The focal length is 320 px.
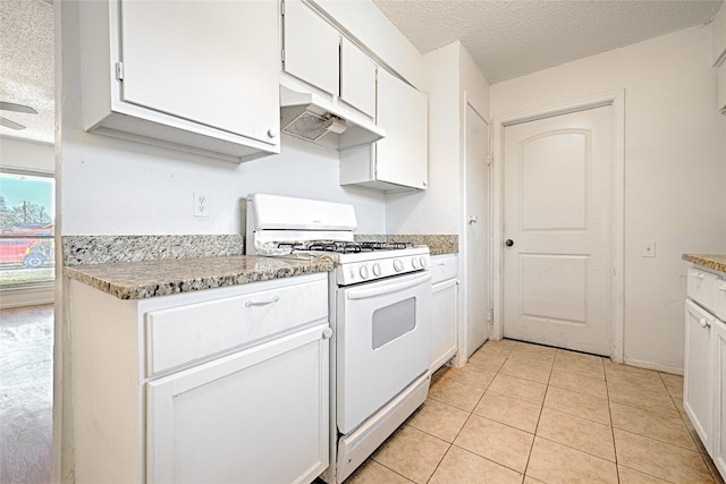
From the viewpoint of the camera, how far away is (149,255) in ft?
4.15

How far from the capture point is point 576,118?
261 centimetres

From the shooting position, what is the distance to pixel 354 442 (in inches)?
48.6

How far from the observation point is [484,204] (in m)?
2.83

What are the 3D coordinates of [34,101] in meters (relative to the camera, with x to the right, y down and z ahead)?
(-3.49, -1.50, 3.38)

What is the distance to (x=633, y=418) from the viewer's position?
5.48ft

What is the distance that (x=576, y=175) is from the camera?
2.61m

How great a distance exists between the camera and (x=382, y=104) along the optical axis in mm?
2041

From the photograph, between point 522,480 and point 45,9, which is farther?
point 45,9

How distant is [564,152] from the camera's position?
2.66 meters

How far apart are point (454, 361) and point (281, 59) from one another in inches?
86.5

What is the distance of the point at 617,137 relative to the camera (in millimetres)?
2385

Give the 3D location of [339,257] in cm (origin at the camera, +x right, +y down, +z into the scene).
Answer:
(-9, 6, 119)

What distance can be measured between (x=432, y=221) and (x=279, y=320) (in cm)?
170

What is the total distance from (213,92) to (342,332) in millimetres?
1001

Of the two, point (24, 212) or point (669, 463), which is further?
point (24, 212)

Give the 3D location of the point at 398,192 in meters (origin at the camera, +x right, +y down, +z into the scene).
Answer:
(0.29, -0.41, 2.59)

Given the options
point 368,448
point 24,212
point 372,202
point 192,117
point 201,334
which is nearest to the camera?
point 201,334

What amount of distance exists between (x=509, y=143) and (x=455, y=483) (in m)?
2.67

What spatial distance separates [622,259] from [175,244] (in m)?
2.93

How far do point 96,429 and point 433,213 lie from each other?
2.15 meters

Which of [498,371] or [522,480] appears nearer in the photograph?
[522,480]

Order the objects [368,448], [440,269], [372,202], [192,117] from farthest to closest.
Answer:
[372,202] → [440,269] → [368,448] → [192,117]
